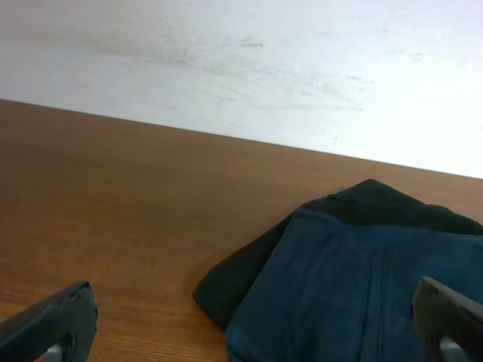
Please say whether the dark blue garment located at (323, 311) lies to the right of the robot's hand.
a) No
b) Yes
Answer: b)
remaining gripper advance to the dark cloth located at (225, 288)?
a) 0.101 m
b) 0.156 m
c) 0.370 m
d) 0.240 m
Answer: b)
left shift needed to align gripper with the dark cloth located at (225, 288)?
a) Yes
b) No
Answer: a)
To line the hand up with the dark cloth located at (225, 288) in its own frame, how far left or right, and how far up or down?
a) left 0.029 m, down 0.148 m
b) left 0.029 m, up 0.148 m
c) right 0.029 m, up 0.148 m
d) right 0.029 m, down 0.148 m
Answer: a)
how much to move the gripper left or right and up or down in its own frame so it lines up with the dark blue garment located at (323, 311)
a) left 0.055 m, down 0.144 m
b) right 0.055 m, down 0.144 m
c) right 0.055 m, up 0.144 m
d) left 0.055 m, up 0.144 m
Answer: b)
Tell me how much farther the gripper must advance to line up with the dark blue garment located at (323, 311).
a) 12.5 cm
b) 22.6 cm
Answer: a)
